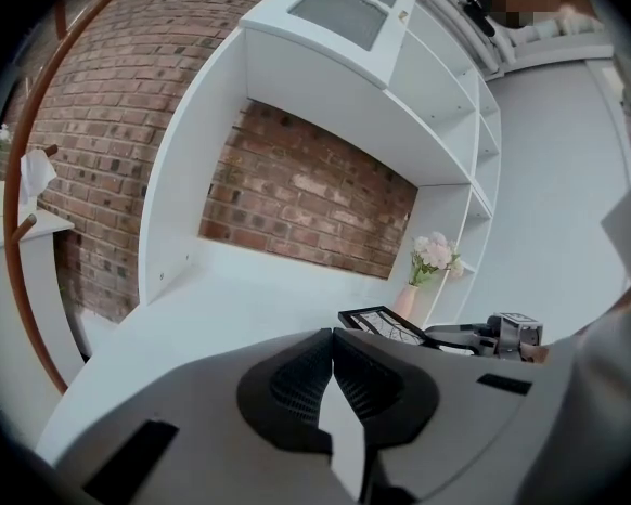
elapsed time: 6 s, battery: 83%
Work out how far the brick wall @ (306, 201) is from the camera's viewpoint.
55.5 cm.
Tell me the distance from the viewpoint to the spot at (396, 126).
31.0 cm.
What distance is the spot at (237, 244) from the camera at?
52.6 cm.
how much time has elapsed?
6 seconds have elapsed.
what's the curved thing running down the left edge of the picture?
it's a reddish-brown pole or rail with short pegs sticking out of it.
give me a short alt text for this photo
gripper facing a white shelving unit and brickwork
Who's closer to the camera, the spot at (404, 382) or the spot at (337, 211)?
The spot at (404, 382).
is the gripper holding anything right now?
no, there's nothing visible between its black fingers.
